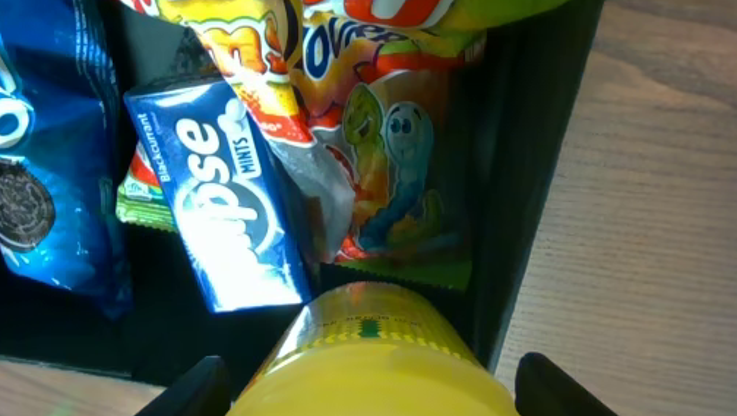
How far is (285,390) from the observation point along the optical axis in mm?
68

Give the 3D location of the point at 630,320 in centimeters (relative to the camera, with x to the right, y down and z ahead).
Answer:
(11.7, 5.0, 21.1)

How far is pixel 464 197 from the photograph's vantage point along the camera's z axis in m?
0.165

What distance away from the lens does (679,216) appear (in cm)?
18.1

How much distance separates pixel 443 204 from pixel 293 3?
0.081m

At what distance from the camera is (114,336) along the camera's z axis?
172mm

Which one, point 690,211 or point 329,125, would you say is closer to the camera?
point 329,125

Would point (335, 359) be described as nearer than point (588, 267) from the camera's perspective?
Yes

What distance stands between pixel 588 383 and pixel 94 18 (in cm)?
26.3

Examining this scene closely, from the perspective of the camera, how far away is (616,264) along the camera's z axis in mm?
197

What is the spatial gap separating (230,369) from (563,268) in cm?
14.0

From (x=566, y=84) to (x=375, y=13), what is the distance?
4.1cm

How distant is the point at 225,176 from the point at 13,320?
11.1 centimetres

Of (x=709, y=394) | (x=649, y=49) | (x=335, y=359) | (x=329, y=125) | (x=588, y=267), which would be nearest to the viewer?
(x=335, y=359)

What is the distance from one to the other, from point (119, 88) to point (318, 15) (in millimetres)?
107

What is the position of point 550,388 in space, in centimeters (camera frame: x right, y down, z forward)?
(2.9, 2.9, 7.5)

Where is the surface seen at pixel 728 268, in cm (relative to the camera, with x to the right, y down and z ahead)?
(14.5, 2.4, 18.9)

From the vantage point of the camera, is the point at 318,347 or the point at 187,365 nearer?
the point at 318,347

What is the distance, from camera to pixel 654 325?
0.210 m

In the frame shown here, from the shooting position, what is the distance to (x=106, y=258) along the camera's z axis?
6.99 inches

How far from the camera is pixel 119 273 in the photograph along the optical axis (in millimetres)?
184

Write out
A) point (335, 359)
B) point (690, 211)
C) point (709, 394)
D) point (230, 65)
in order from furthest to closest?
point (709, 394) > point (690, 211) > point (230, 65) > point (335, 359)

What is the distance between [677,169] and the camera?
17.2 centimetres
